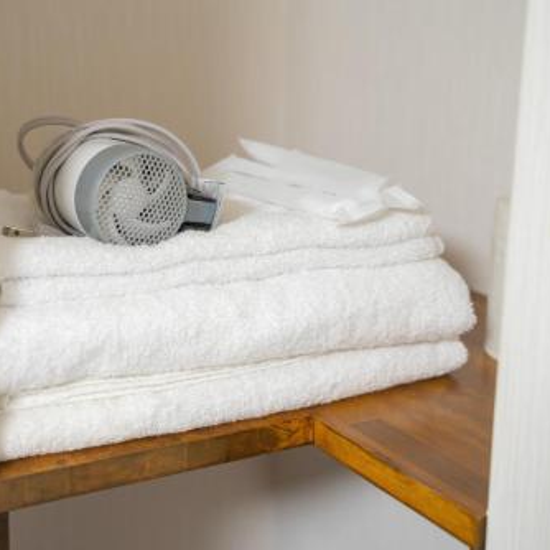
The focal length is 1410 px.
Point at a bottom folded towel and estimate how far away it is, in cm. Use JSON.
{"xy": [198, 397], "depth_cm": 101.1}
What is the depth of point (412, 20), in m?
1.339
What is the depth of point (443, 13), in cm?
130.4
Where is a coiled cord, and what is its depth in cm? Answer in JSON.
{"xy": [99, 130], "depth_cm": 106.5}
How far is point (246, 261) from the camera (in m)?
1.047
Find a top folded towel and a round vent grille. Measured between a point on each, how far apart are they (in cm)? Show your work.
Top folded towel: pixel (185, 252), depth ≈ 102.0 cm
Round vent grille: pixel (142, 200), depth ≈ 101.6 cm
Offset across the image ≈ 4.9 cm
Depth offset = 102.0 − 101.6 = 0.4 cm
Total distance = √(offset across the image² + depth offset²) = √(4.9² + 0.4²) = 4.9 cm
